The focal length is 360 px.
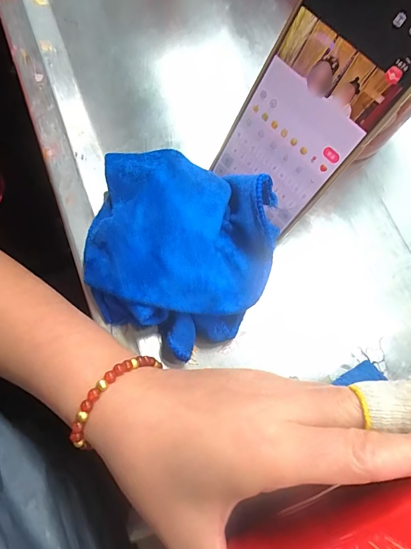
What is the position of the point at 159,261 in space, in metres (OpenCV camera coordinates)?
(-0.028, -0.008, 0.219)

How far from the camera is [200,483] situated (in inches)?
5.85

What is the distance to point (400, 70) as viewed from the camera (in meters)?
0.173

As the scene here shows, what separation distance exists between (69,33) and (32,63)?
5.5cm

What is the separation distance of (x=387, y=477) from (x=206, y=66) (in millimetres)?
362

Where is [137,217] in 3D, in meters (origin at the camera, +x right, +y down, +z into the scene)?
(-0.043, -0.037, 0.232)

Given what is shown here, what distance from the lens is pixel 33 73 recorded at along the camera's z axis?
308mm

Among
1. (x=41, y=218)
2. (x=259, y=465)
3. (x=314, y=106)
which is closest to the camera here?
(x=259, y=465)

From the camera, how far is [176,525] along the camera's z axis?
0.154 metres

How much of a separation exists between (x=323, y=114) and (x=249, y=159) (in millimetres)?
58

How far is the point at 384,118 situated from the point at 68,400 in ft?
0.707

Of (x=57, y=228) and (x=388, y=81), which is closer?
(x=388, y=81)

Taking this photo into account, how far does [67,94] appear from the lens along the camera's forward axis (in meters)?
0.311

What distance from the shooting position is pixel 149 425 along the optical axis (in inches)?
6.51

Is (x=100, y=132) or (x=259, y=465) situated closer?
(x=259, y=465)

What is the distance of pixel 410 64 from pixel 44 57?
289mm

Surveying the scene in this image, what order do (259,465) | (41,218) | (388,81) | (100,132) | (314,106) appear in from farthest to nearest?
(41,218)
(100,132)
(314,106)
(388,81)
(259,465)

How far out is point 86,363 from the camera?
192mm

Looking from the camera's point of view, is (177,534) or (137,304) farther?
(137,304)

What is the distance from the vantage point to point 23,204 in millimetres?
742

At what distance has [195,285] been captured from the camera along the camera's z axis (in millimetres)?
220

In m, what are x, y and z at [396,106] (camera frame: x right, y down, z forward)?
(0.096, -0.084, 0.181)

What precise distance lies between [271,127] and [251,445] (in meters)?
0.183
